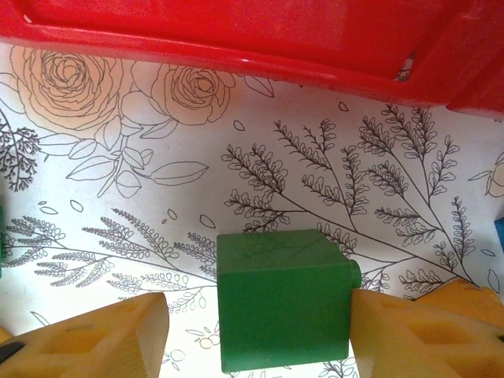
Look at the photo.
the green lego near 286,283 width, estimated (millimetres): 39
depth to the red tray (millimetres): 70
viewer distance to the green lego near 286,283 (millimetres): 88
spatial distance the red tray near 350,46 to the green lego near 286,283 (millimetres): 64
